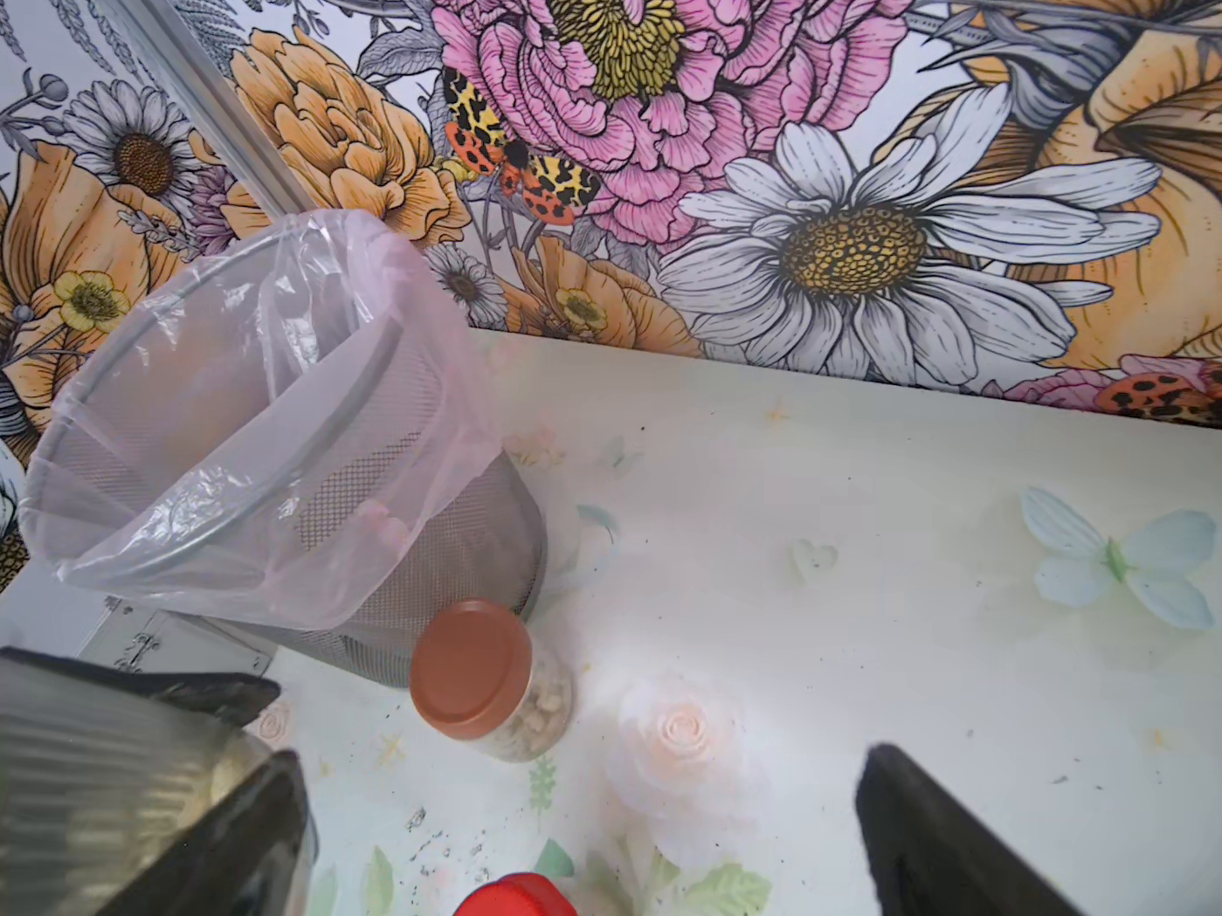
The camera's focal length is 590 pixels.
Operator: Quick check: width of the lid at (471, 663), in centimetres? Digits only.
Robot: 7.9
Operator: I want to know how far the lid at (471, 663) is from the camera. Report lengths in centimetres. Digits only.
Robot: 38.4
